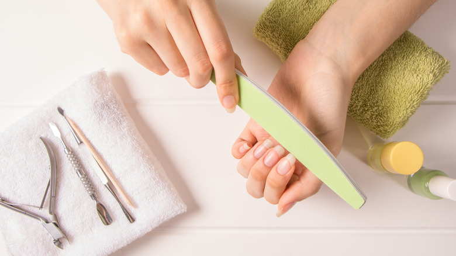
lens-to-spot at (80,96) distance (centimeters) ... 37
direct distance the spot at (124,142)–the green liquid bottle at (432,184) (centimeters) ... 28
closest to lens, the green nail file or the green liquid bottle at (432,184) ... green nail file
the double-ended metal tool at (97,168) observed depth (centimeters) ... 37
